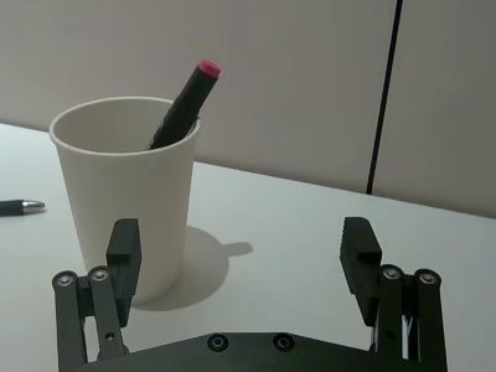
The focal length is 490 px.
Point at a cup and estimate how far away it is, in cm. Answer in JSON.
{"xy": [118, 179], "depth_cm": 25.5}
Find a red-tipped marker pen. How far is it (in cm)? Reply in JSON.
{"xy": [181, 115], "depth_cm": 28.9}
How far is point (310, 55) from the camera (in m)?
0.412
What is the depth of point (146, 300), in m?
0.308
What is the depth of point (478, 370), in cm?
26.8
